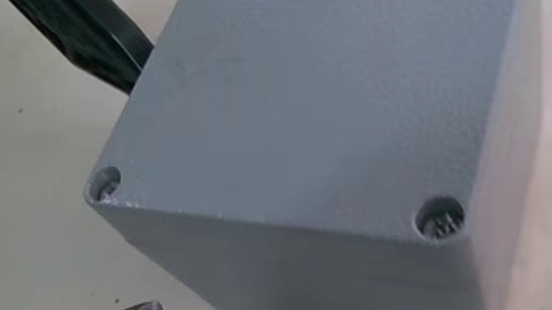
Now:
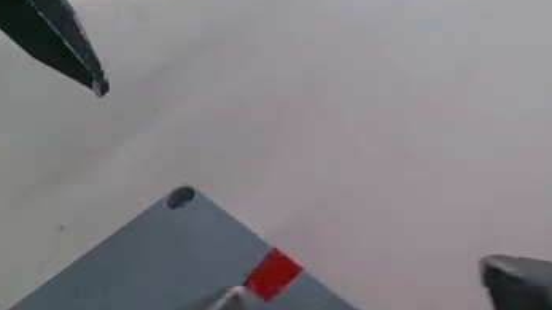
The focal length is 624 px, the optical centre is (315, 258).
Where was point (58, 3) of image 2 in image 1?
out of view
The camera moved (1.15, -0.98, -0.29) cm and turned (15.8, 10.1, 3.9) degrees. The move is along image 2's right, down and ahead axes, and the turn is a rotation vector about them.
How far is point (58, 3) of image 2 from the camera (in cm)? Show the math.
Match in image 1: out of view, so can't triangulate
Estimated depth ≈ 15.4 cm
